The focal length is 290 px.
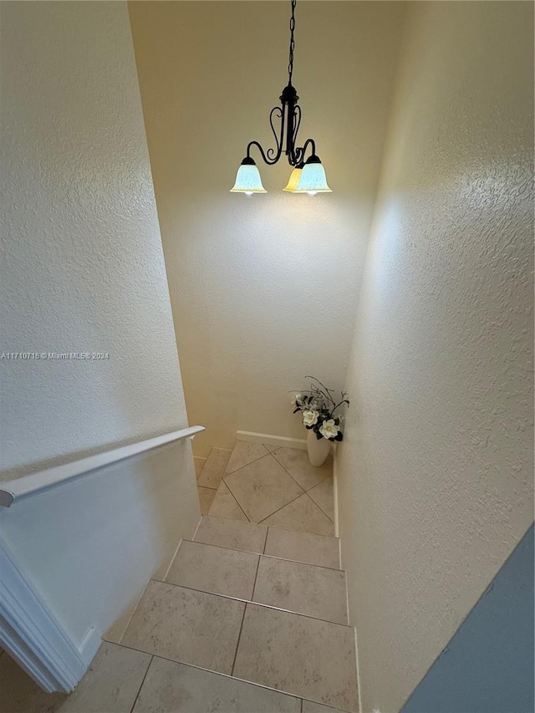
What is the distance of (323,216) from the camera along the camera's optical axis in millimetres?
1964

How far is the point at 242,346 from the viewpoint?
255cm

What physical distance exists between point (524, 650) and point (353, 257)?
77.6 inches

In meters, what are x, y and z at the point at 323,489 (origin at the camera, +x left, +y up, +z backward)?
(-0.47, -1.11, -2.44)

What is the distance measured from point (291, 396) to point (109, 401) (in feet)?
5.94

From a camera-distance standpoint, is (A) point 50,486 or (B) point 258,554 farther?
(B) point 258,554

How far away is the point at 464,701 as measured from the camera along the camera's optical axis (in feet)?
1.95

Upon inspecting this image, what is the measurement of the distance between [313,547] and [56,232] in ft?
6.86

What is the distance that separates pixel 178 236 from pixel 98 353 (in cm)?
155

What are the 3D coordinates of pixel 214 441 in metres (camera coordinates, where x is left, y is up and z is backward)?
(0.56, -0.91, -3.10)

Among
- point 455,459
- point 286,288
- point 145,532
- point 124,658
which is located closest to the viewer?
point 455,459

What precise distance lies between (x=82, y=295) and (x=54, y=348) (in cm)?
18

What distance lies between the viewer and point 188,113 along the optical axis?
1836 millimetres

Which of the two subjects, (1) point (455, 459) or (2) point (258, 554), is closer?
(1) point (455, 459)

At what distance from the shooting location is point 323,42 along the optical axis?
1.58 metres

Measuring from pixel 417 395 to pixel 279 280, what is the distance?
1597mm

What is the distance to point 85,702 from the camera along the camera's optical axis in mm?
1012

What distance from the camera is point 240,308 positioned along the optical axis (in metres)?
2.39

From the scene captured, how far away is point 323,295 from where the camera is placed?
2.22 metres

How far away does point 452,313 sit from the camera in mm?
669

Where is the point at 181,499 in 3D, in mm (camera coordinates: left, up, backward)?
(498, -831, -1697)

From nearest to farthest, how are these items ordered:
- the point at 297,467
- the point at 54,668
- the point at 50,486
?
1. the point at 50,486
2. the point at 54,668
3. the point at 297,467
